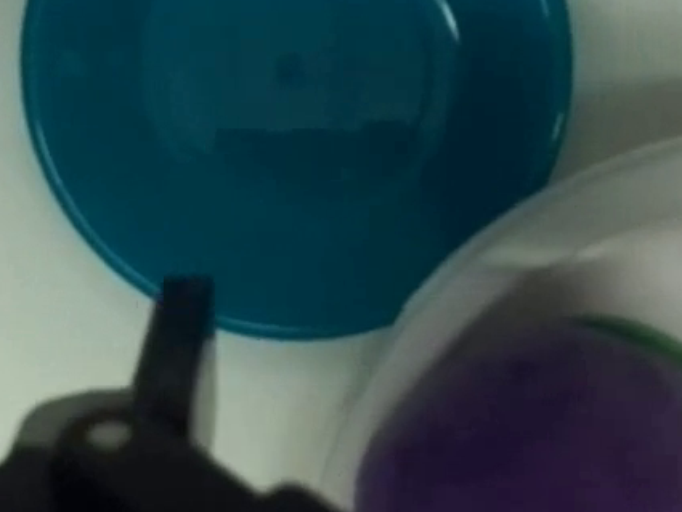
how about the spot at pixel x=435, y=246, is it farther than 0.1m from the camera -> Yes.
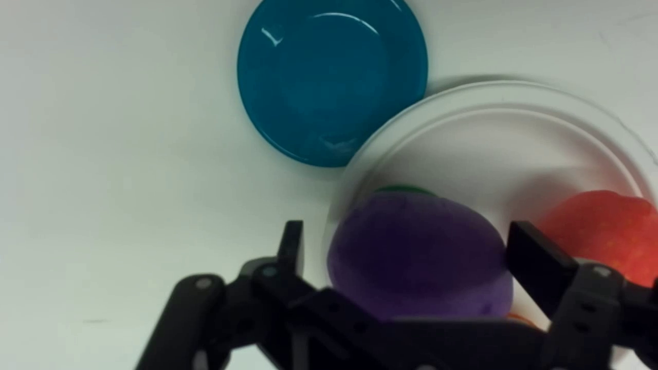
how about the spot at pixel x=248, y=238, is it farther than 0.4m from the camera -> No.
